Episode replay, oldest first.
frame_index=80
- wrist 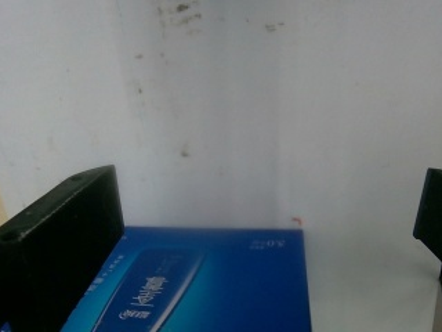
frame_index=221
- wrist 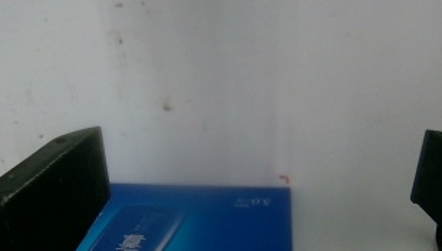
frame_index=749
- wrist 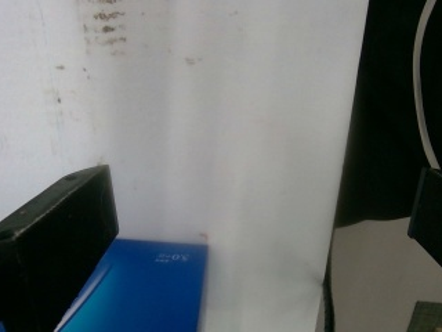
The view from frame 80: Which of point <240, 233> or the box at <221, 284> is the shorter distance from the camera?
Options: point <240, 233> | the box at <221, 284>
the box at <221, 284>
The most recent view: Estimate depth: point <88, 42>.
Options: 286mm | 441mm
286mm
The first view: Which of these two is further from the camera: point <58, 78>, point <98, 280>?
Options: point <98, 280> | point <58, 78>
point <58, 78>
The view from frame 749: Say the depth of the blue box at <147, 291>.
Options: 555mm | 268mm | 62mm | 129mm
268mm
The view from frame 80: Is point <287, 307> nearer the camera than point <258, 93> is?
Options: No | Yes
Yes
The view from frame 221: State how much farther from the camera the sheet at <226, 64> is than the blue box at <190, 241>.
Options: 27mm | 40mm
40mm
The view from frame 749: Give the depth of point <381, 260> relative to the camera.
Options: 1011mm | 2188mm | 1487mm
1011mm
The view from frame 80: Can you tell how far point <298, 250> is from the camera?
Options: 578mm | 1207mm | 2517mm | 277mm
277mm
